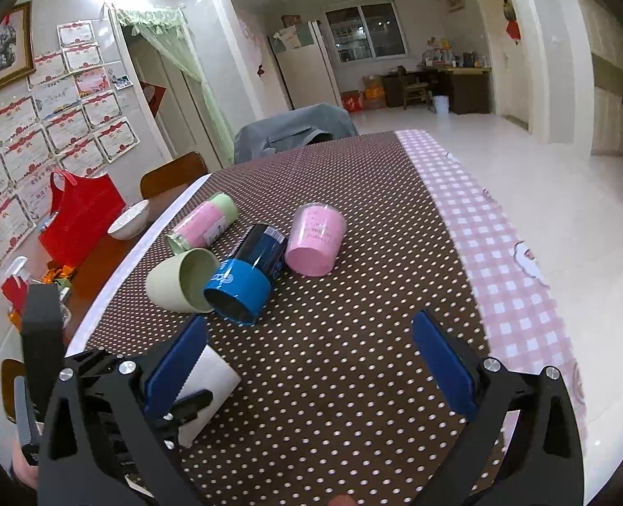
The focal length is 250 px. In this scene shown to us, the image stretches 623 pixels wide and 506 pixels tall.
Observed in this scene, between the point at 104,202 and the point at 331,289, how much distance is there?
1.04 m

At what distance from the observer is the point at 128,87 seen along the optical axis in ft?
3.27

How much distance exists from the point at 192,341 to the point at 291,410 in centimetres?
13.9

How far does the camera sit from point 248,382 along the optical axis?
0.22 m

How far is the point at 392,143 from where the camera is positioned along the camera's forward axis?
55.1cm

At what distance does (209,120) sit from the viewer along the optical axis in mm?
2018

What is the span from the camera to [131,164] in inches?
43.96

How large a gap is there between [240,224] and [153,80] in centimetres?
235.1

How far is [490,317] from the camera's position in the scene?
0.19 metres

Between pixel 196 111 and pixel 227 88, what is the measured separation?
0.36m

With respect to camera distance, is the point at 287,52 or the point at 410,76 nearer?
the point at 287,52

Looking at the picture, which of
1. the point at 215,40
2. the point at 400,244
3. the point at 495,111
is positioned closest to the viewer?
the point at 400,244

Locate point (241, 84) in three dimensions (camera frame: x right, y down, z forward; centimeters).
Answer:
(-63.7, -152.4, 187.0)

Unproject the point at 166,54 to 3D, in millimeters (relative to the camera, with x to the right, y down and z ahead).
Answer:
(-1125, -1513, 1249)

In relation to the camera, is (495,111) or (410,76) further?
(410,76)

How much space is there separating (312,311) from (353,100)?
14.857ft

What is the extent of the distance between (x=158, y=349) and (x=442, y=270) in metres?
0.26

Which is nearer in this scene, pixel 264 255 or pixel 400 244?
pixel 264 255

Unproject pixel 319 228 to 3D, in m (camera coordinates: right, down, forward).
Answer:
(0.009, -0.027, 0.278)

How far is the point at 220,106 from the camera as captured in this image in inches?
77.84

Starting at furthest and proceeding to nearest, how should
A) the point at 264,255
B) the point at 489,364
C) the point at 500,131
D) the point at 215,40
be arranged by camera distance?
the point at 500,131, the point at 215,40, the point at 264,255, the point at 489,364

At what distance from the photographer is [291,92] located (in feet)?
10.34

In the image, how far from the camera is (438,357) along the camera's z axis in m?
0.08
